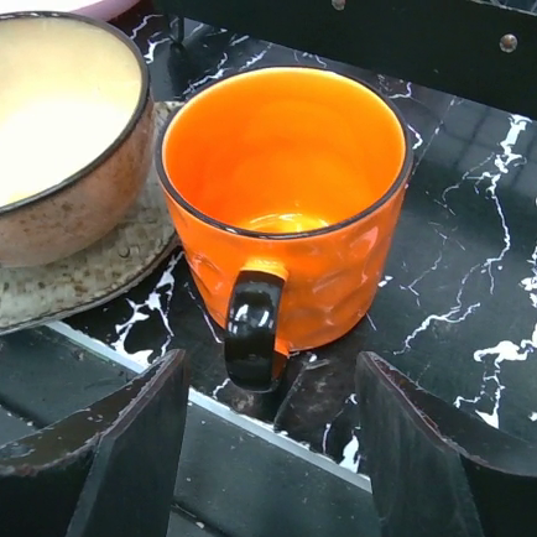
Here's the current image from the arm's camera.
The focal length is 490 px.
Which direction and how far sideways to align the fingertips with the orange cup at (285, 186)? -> right 0.6 cm
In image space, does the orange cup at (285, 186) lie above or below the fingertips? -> above
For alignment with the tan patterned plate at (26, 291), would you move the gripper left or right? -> left
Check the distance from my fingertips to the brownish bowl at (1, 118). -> approx. 20.1 cm
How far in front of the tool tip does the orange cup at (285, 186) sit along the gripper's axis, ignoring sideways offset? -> approx. 10.8 cm
